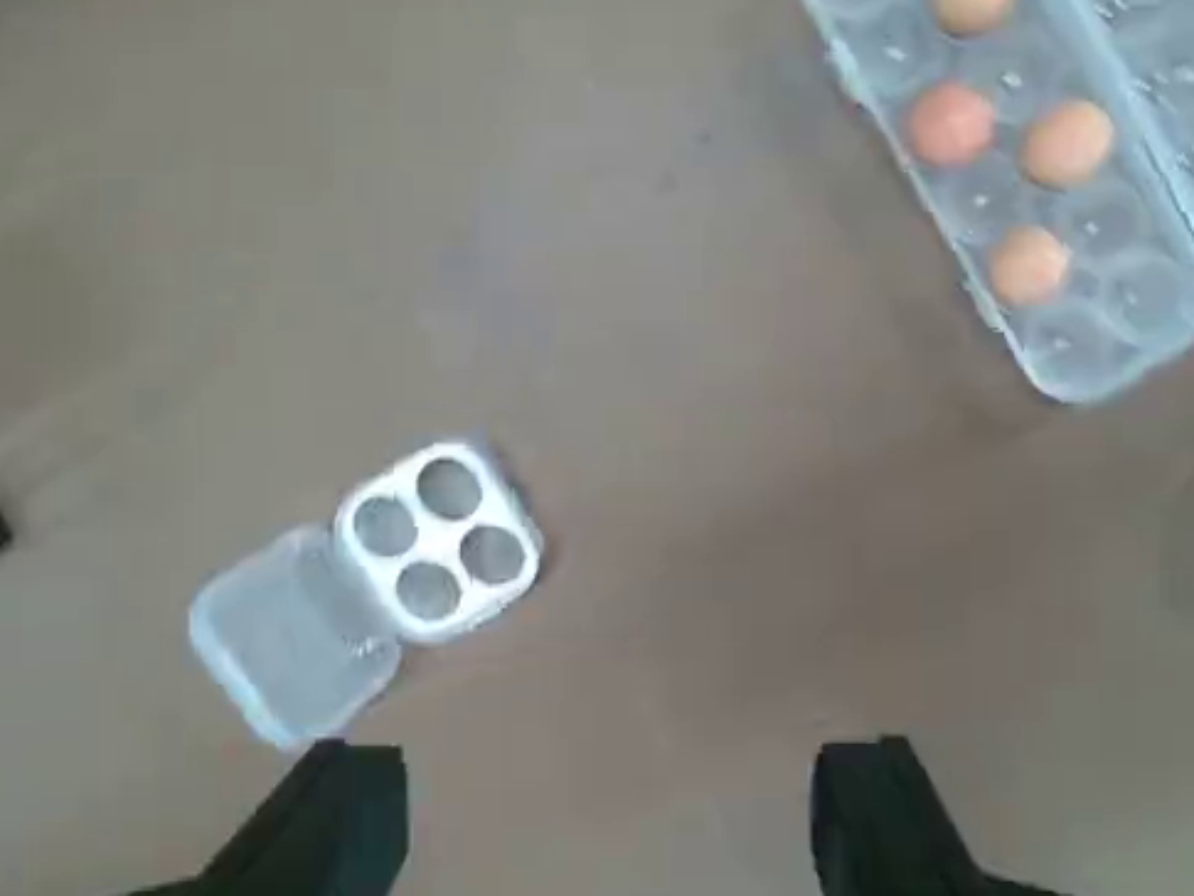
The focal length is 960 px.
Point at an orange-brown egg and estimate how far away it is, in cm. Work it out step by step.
Pixel: (951, 126)
Opposite edges: (907, 124), (995, 124)
Size in pixels = 995 − 907 = 88 px
Real size ≈ 4.7 cm
Distance from the camera = focal length × real size / size in pixels = 960 × 4.7 / 88 = 51.3 cm
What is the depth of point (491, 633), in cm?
60.9
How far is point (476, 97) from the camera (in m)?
0.541
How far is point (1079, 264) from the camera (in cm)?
53.1
